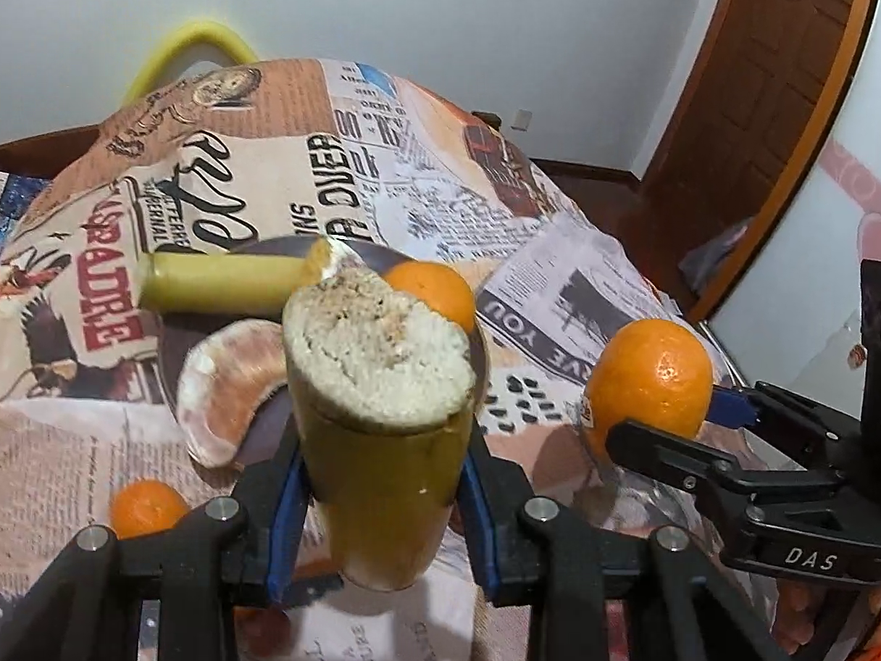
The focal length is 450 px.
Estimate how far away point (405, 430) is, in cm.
7.6
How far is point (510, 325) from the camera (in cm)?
30.9
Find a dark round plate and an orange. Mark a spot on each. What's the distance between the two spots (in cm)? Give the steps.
Dark round plate: pixel (180, 333), depth: about 23.7 cm
Orange: pixel (433, 284), depth: about 25.5 cm
Offset in the image plane: about 14.8 cm
Depth offset = 25.5 - 23.7 = 1.8 cm
Total distance = sqrt(offset in the image plane^2 + depth offset^2) = sqrt(14.8^2 + 1.8^2) = 14.9 cm
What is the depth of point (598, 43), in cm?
148.2
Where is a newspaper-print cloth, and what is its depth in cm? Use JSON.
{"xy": [22, 405], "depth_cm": 17.8}
